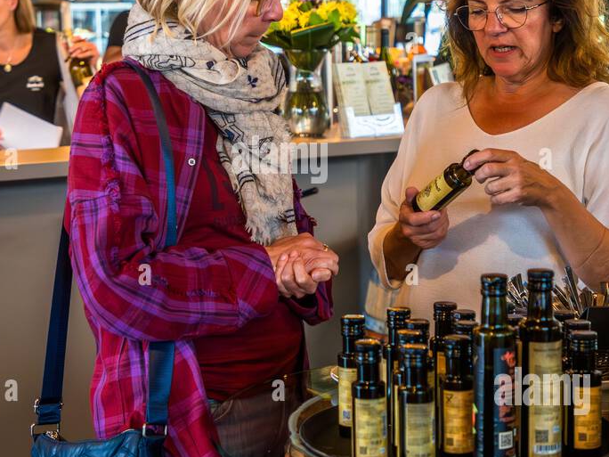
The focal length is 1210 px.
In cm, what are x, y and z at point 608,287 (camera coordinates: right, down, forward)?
(58, 11, 231)

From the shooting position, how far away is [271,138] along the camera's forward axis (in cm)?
210

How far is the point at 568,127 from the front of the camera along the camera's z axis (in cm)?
235

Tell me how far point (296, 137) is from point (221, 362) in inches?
70.7

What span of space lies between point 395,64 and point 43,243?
1.60 m

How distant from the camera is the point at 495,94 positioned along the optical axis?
8.19 feet

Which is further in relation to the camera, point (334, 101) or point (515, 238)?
point (334, 101)

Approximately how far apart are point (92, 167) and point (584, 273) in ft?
3.24

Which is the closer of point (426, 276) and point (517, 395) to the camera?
point (517, 395)

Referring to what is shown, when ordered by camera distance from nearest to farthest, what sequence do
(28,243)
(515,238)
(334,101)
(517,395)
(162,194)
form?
(517,395), (162,194), (515,238), (28,243), (334,101)

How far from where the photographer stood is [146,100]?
6.22ft

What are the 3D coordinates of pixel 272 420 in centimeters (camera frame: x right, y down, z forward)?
(-5, 29, 185)

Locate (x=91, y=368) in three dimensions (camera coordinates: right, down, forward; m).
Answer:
(-0.59, 0.39, 3.33)

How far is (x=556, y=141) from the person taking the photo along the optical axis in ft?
7.73

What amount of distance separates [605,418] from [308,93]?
215 cm

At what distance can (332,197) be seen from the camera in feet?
12.2

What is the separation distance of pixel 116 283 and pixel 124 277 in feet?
0.05

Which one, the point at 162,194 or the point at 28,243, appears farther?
the point at 28,243

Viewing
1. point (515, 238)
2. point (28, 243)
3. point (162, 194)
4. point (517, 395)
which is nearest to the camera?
point (517, 395)

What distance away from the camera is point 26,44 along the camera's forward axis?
465 centimetres

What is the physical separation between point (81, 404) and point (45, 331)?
0.24m

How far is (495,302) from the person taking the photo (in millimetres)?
1469

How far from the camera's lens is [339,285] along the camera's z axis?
376cm
